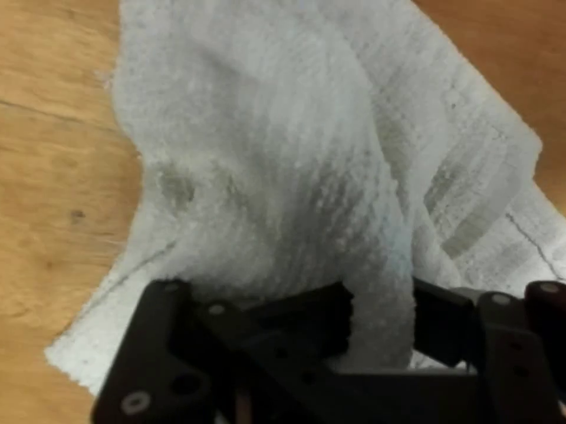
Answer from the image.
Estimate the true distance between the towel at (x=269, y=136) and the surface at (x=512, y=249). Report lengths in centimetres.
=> 10.4 cm
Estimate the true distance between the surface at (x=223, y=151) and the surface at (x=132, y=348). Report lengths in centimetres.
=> 6.6 cm
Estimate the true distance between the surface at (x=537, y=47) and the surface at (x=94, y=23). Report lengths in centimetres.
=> 15.8 cm
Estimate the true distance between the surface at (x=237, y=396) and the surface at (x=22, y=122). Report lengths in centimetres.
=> 11.7 cm
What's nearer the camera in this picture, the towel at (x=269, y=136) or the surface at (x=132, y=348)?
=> the surface at (x=132, y=348)
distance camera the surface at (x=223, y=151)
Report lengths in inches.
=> 5.4 in
